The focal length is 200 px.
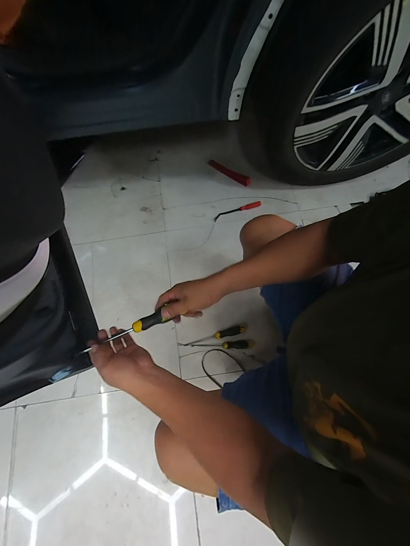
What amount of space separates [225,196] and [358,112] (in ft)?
1.664

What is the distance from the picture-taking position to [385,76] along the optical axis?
0.541 metres

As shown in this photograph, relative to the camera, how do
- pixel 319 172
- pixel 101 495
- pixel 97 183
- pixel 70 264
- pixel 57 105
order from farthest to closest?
pixel 97 183 → pixel 319 172 → pixel 101 495 → pixel 57 105 → pixel 70 264

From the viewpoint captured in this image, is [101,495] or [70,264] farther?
[101,495]

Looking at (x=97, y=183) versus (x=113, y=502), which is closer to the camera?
(x=113, y=502)

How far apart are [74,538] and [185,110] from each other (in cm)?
135.5

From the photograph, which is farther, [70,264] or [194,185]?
[194,185]

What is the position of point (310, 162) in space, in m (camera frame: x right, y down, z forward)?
(0.422, -0.441, 0.796)

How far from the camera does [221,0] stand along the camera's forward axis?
0.398 m

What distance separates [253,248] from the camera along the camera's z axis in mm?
450

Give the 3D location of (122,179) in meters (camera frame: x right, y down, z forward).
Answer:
(-0.395, -0.450, 0.956)

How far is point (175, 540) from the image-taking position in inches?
24.31

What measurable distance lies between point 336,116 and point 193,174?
588 mm

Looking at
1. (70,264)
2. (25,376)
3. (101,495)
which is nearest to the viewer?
(25,376)

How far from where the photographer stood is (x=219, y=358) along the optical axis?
74.6 centimetres

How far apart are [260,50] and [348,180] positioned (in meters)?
0.702

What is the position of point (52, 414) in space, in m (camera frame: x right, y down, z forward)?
(-0.534, 0.494, 0.697)

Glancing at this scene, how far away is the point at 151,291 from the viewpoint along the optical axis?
82.7cm

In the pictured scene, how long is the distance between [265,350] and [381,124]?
0.882 m

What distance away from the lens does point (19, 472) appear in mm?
661

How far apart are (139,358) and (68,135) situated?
0.724 meters

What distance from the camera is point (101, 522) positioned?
2.047ft

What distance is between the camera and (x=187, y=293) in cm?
36.2
